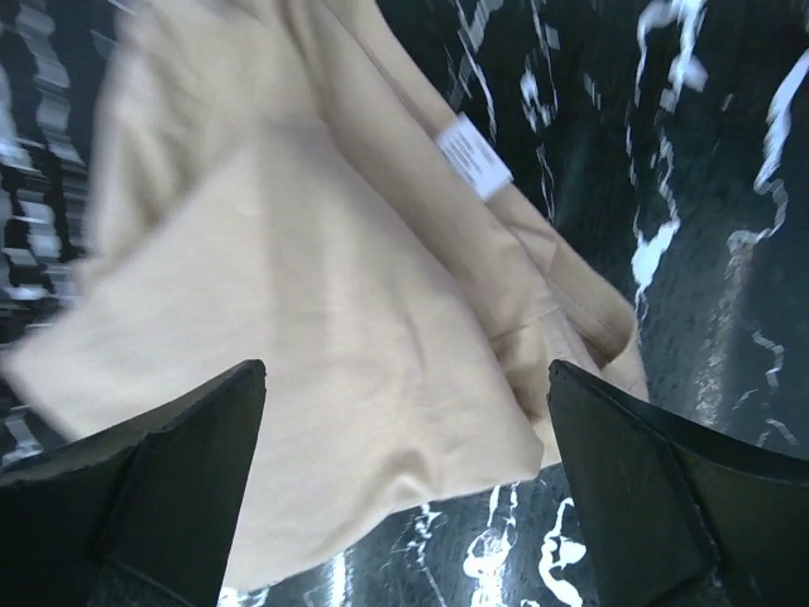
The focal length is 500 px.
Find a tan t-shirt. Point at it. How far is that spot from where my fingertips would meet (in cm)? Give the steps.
Where the fingertips would meet: at (403, 373), depth ≈ 14.9 cm
Tan t-shirt: at (316, 329), depth ≈ 20.6 cm
Forward = object depth - fingertip depth = 20.6 - 14.9 = 5.7 cm
Right of the fingertips ≈ -3.7 cm
Down from the fingertips ≈ -1.1 cm
Total distance = √(forward² + right² + down²) = √(5.7² + (-3.7)² + (-1.1)²) = 6.9 cm
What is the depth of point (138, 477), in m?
0.08
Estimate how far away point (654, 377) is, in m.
0.22
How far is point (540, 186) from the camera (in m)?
0.21
